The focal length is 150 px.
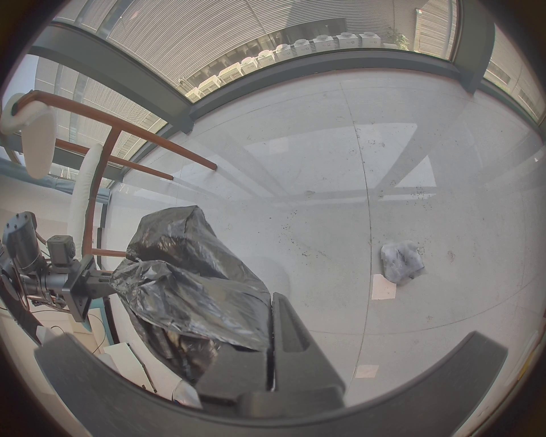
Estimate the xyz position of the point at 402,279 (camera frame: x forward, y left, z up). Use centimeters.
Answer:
(24.6, -29.0, -13.5)

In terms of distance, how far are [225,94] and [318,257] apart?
729 mm

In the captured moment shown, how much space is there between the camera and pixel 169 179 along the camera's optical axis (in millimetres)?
640

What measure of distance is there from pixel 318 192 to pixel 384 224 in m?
0.184

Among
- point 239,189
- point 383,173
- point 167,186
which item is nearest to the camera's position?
point 383,173

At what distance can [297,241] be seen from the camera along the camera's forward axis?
390 mm

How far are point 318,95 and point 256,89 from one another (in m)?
0.268

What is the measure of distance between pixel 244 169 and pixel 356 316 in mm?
548

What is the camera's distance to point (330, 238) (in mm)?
355

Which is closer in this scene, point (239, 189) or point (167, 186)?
point (239, 189)

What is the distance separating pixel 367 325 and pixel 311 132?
559 mm

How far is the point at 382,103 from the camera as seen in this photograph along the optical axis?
1.011ft

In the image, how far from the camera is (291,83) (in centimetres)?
43.9

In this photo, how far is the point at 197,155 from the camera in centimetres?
43.6

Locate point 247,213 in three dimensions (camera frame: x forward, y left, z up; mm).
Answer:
(460, 77, 18)

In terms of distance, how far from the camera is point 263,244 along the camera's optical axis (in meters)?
0.430

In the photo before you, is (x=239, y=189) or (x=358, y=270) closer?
(x=358, y=270)

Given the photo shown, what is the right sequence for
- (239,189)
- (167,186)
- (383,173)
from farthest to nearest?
(167,186), (239,189), (383,173)

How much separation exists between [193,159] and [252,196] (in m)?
0.235

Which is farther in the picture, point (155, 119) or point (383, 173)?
point (155, 119)

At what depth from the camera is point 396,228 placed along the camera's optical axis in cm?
28.7

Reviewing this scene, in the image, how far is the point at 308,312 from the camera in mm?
357

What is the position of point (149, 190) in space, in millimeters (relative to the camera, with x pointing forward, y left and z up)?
(766, 787, 183)
